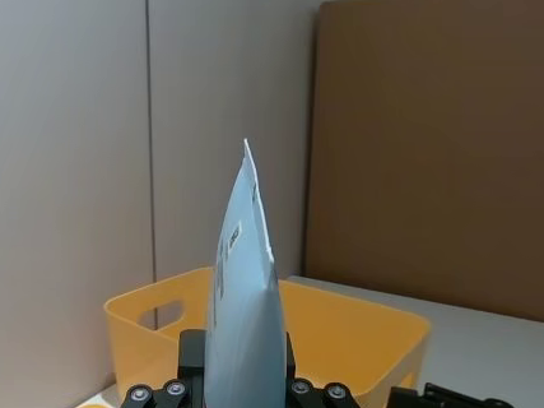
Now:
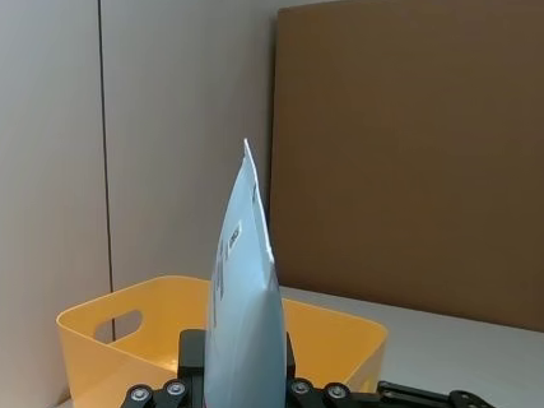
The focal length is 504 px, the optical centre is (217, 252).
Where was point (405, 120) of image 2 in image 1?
[449, 114]
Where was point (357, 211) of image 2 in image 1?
[398, 206]
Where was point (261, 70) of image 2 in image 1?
[302, 65]
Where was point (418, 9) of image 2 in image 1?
[465, 1]
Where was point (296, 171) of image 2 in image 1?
[336, 166]
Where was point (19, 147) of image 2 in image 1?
[72, 140]
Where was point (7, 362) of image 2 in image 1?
[57, 347]
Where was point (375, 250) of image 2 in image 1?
[415, 246]
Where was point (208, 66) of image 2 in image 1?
[250, 62]
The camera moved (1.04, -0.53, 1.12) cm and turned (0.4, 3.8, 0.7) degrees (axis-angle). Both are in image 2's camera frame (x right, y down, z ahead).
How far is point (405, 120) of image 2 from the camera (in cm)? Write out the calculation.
In image 1: (449, 114)
Lens distortion: small
Without the rotation = (449, 114) rotated by (-0.4, -3.8, -0.7) degrees = (408, 119)
Disparity in x = 408 - 405 = 3 px, too small to triangulate
Depth: about 79.7 cm
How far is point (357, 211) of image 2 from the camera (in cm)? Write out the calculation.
In image 1: (398, 206)
Lens distortion: small
Without the rotation = (398, 206) rotated by (-0.4, -3.8, -0.7) degrees = (360, 209)
Disparity in x = 360 - 357 = 3 px, too small to triangulate
Depth: about 87.4 cm
